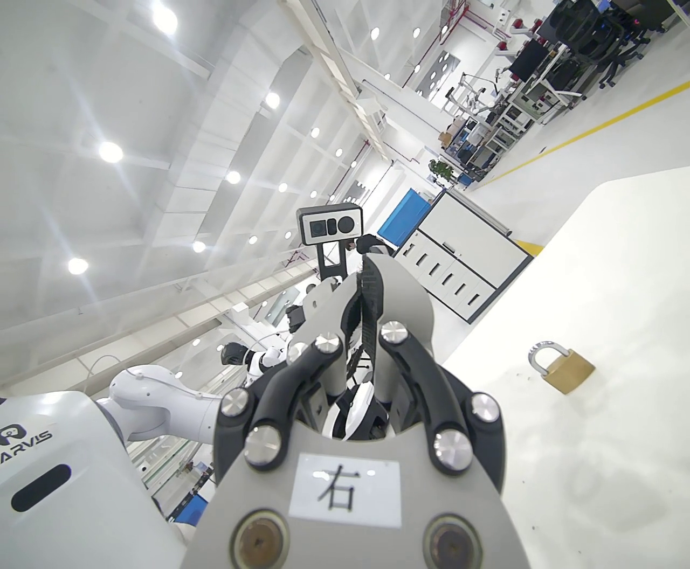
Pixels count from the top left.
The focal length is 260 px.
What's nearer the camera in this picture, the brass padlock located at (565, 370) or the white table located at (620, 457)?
the white table
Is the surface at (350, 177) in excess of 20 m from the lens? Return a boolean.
false
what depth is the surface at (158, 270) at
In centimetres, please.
378.1 cm
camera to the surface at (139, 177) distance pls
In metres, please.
2.810 m
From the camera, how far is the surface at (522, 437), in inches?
11.1 in
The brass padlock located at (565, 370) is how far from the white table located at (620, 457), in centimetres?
9.2 cm
